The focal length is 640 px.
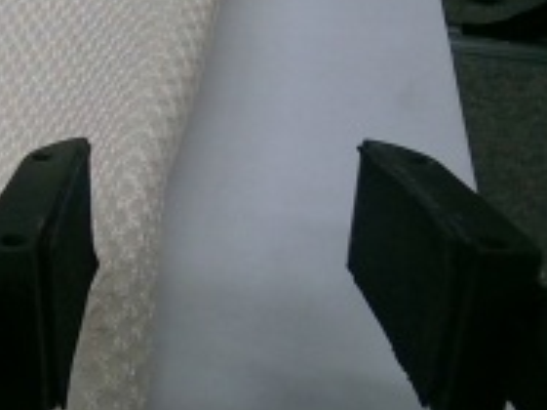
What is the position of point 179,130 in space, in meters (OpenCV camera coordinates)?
(-0.023, -0.018, 0.153)

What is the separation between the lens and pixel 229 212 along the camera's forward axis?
155mm

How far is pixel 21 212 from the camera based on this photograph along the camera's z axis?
7.6cm

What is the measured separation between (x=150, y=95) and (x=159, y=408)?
0.073m

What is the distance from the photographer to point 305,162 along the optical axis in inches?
6.54

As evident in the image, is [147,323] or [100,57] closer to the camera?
[147,323]

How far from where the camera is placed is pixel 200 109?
17.5 cm

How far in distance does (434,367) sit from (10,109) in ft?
0.432

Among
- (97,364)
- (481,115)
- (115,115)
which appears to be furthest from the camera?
(481,115)

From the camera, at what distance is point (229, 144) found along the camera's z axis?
168mm

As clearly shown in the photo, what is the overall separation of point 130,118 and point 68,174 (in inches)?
2.68

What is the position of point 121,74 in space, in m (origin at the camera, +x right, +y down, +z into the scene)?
(-0.040, -0.034, 0.163)

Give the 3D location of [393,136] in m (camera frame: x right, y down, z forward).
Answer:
(0.031, -0.018, 0.174)

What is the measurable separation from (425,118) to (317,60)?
1.41 inches

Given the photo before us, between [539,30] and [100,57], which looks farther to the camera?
[539,30]

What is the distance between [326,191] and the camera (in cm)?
16.1

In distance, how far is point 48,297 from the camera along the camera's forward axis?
71mm

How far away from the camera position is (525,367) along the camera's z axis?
0.247 feet

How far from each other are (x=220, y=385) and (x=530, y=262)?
0.072 metres

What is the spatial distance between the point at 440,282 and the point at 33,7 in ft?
0.492

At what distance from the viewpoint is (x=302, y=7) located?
0.206 metres

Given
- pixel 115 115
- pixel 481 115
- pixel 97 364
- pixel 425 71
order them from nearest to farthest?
pixel 97 364, pixel 115 115, pixel 425 71, pixel 481 115
